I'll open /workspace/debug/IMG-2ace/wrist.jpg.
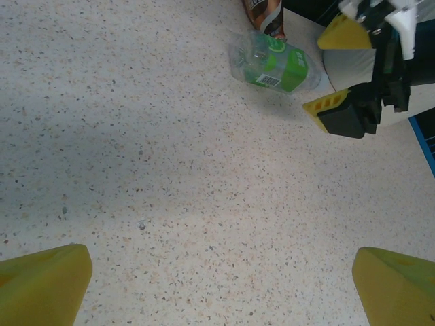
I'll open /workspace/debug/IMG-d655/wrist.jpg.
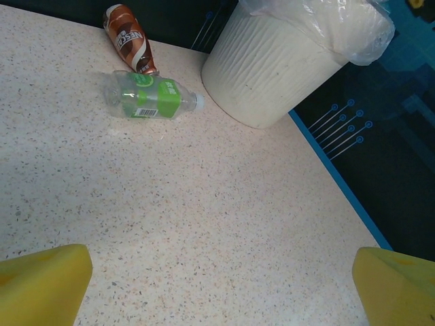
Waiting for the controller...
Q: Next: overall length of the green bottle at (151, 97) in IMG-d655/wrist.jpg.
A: 0.161 m.
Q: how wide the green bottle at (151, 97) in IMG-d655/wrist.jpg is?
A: 0.065 m.
